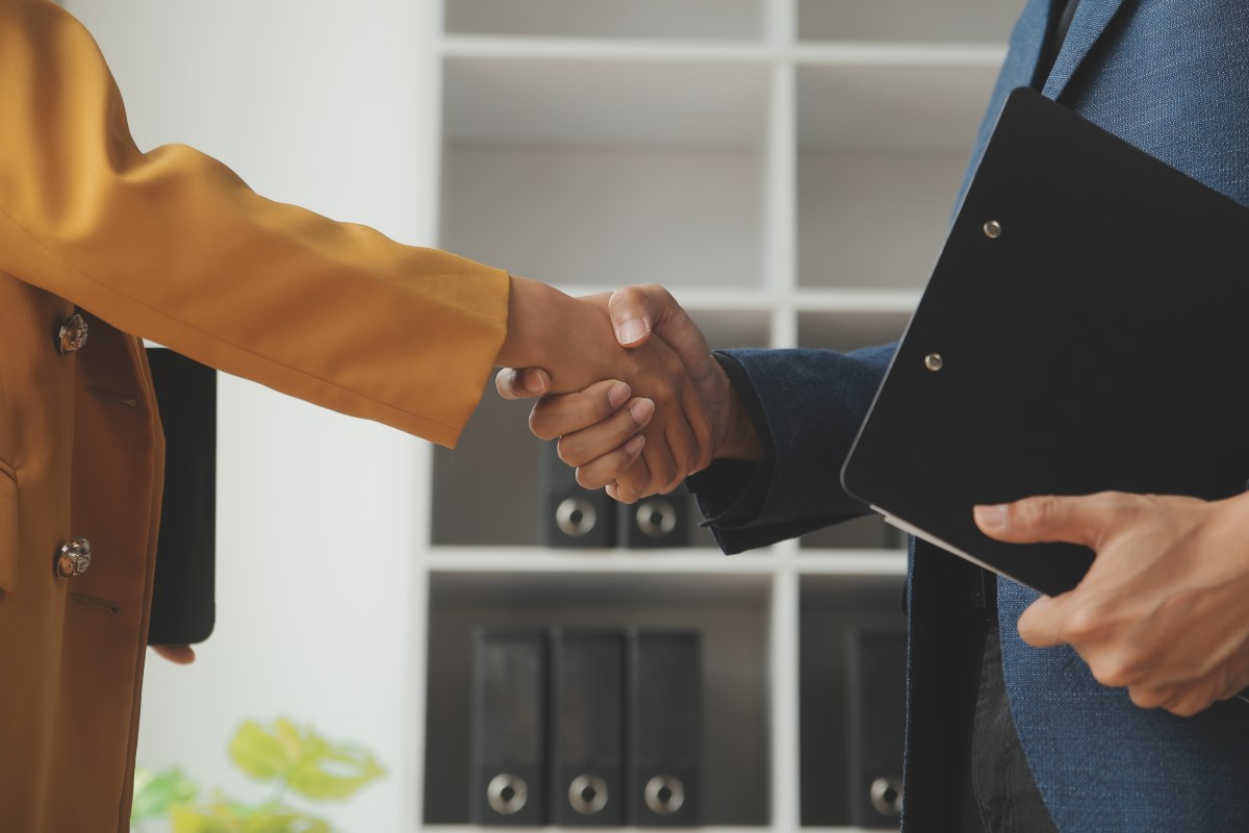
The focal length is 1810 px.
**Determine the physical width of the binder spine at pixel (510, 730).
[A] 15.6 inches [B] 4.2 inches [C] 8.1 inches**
B

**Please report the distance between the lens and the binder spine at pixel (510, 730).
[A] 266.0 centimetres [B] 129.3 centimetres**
A

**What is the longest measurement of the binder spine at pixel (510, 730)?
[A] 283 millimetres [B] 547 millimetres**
A

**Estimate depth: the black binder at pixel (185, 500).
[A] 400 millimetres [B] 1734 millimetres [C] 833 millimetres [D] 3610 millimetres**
B

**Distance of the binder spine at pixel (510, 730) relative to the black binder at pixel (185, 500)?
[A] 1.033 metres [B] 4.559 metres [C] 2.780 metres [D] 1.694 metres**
A

